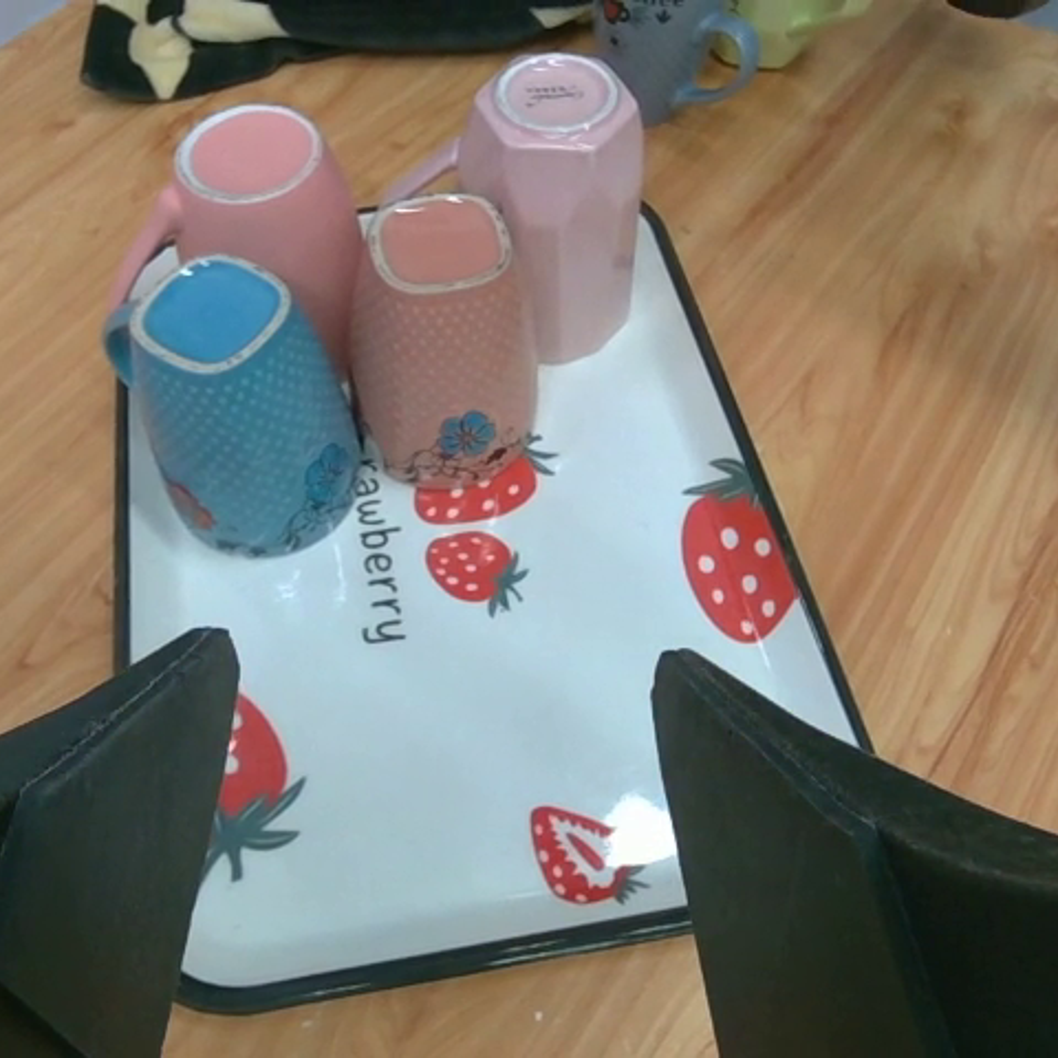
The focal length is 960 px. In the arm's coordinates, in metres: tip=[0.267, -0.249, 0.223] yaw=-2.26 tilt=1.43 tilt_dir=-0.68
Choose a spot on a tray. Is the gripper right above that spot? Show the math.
Tray: pixel (446, 843)
Where the gripper would land: (478, 911)
Offset right in the picture ~ -0.011 m
Offset up in the picture ~ 0.023 m
Picture right, in the arm's axes = (cos(yaw), sin(yaw)) = (cos(-2.26), sin(-2.26)) = (-0.636, -0.772)
Picture up, in the arm's axes = (-sin(yaw), cos(yaw)) = (0.772, -0.636)
Move = offset right * picture right + offset up * picture up = -0.011 * (-0.636, -0.772) + 0.023 * (0.772, -0.636) = (0.025, -0.006) m
Goal = tip + move = (0.267, -0.249) + (0.025, -0.006) = (0.292, -0.255) m
Length of the move = sqrt(0.025**2 + (-0.006)**2) = 0.026 m
Lined up (within 0.02 m)? 0.026 >= 0.02, so no
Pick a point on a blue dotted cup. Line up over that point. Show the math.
Blue dotted cup: pixel (212, 342)
Where the gripper would land: (478, 911)
Offset right in the picture ~ -0.085 m
Offset up in the picture ~ 0.160 m
Picture right, in the arm's axes = (cos(yaw), sin(yaw)) = (cos(-2.26), sin(-2.26)) = (-0.636, -0.772)
Picture up, in the arm's axes = (-sin(yaw), cos(yaw)) = (0.772, -0.636)
Move = offset right * picture right + offset up * picture up = -0.085 * (-0.636, -0.772) + 0.160 * (0.772, -0.636) = (0.178, -0.036) m
Goal = tip + move = (0.267, -0.249) + (0.178, -0.036) = (0.445, -0.285) m
Length of the move = sqrt(0.178**2 + (-0.036)**2) = 0.182 m
Lined up to begin with (within 0.02 m)? 0.182 >= 0.02, so no
